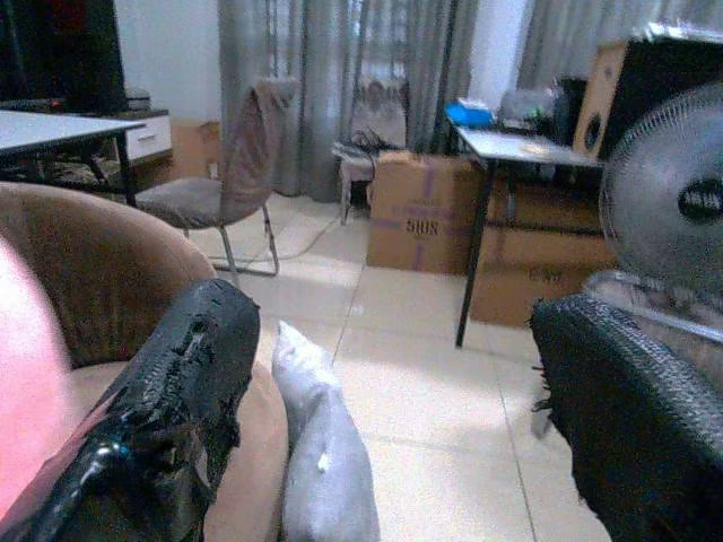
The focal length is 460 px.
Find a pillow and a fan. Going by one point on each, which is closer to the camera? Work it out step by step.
Pillow: pixel (330, 507), depth ≈ 63.5 cm
Fan: pixel (661, 192), depth ≈ 102.4 cm
Compare the depths: 63.5 < 102.4
Closer to the camera: pillow
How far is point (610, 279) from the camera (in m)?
1.260
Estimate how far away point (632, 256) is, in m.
1.152
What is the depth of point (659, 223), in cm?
103.7
